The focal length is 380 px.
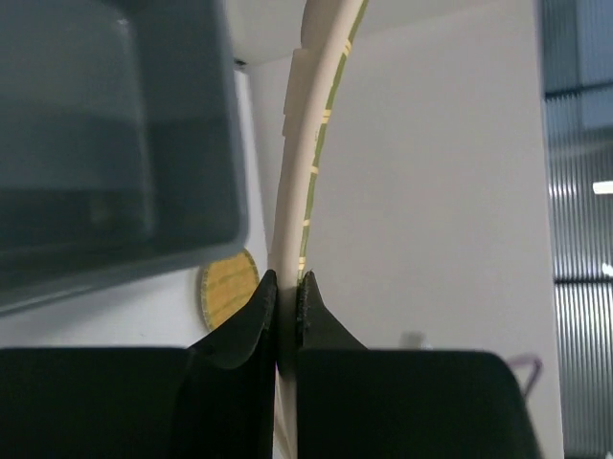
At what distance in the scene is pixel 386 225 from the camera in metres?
0.75

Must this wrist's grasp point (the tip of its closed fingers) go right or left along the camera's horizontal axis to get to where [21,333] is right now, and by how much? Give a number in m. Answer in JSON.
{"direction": "left", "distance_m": 0.271}

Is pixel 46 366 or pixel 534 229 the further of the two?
pixel 534 229

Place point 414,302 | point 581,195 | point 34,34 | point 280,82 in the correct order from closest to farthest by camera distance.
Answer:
point 34,34, point 414,302, point 280,82, point 581,195

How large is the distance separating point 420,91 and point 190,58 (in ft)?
1.39

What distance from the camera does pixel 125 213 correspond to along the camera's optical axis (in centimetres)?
47.9

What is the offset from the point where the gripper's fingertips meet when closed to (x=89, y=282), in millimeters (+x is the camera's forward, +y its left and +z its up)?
(120, 151, -19)

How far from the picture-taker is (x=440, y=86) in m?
0.69

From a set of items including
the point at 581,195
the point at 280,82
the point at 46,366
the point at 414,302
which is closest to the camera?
the point at 46,366

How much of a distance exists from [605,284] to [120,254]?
249.2 cm

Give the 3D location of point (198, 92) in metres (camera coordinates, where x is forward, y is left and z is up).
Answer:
(0.487, 0.140, 0.183)

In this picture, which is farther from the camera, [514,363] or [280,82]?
[280,82]

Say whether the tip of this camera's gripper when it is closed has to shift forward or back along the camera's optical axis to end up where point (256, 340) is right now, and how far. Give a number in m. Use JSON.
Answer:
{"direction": "back", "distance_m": 0.070}

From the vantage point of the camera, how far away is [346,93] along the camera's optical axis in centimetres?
75.4

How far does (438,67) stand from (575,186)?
187.0 cm

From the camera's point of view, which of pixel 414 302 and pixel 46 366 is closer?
pixel 46 366

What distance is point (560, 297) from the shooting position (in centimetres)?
214.1

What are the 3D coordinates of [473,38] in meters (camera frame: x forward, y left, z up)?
(0.656, -0.294, 0.343)

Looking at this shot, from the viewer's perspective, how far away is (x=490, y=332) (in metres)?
0.70

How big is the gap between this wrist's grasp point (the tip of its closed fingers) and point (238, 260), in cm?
56.2

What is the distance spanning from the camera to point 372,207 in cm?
75.9

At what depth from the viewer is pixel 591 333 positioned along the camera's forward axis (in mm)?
2105

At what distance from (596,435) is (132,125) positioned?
112.31 inches

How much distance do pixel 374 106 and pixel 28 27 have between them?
54.9 centimetres

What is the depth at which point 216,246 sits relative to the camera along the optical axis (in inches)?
16.99

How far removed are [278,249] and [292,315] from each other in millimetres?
33

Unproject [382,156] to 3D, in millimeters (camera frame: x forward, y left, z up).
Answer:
(740, -150, 151)
